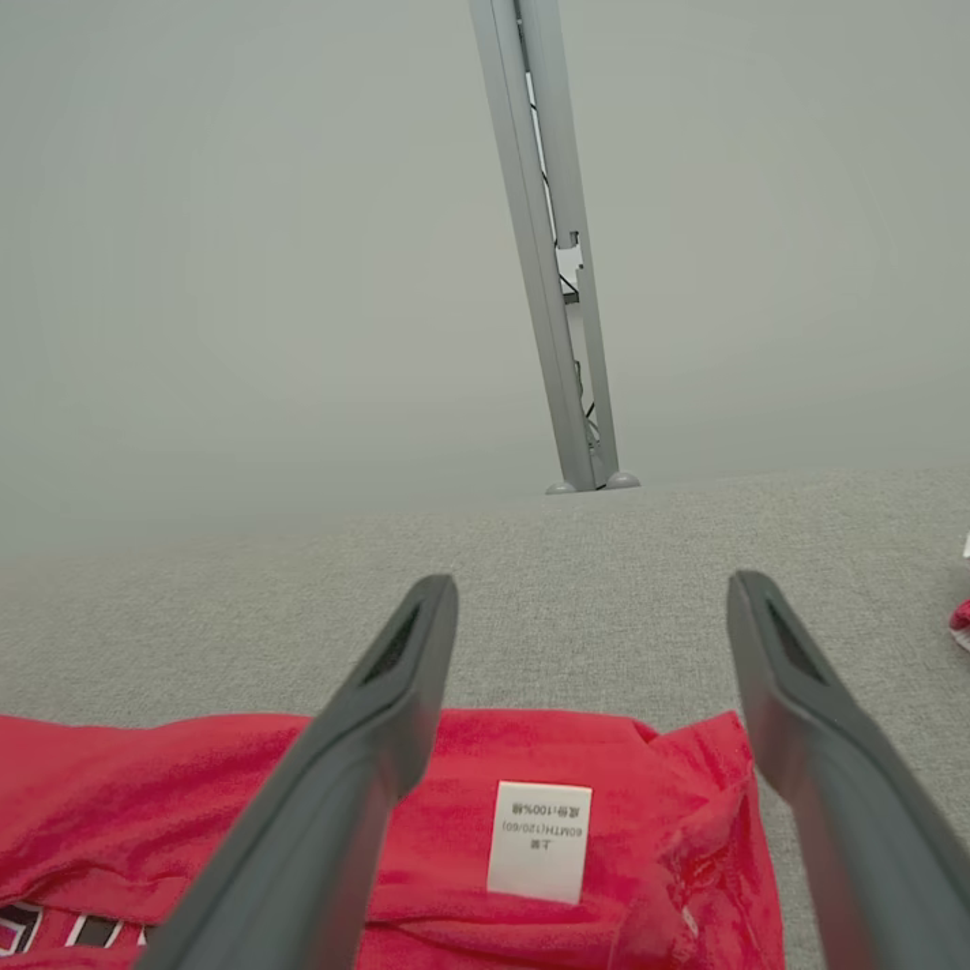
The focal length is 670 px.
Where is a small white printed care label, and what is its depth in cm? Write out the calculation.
Location: (544, 811)
Endpoints: (533, 897), (545, 786)
Apparent size = √((545 - 533)² + (897 - 786)²) = 112 px
Real size ≈ 2.9 cm
Depth = focal length × real size / apparent size = 670 × 2.9 / 112 = 17.3 cm
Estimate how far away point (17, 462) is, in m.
0.837
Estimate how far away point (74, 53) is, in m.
0.613
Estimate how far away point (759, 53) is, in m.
0.573
